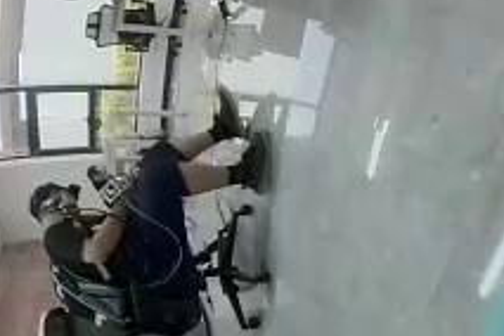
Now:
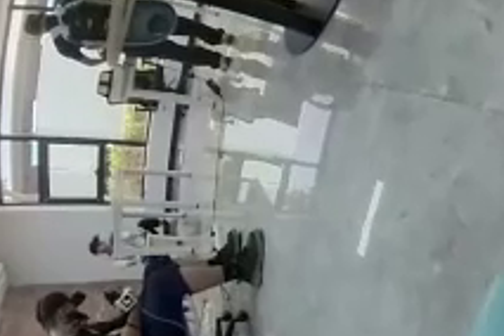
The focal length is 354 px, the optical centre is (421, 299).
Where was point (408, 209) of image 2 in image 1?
[439, 112]
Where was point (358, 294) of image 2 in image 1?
[378, 214]
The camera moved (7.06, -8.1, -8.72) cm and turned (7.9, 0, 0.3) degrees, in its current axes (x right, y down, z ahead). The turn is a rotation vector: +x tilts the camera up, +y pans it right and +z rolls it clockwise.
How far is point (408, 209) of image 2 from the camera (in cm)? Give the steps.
Match in image 1: (439, 112)
Lens distortion: too large to triangulate
Depth: about 85.6 cm
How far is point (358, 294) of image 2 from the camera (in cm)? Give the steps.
Match in image 1: (378, 214)
Lens distortion: small
With the camera's turn undone = (378, 214) rotated by (-7.9, 0, -0.3) degrees = (379, 264)
Disparity in y = 264 - 294 = -30 px
Pixels from centre = 264 - 299 = -35 px
Depth = (focal length * move down - pixels from centre * move ahead) / disparity = (354 * (-8.1) - (-35) * (-8.72)) / (-30) = (-2867.4 - 305.2) / (-30) = -3172.6 / (-30) = 105.8 cm
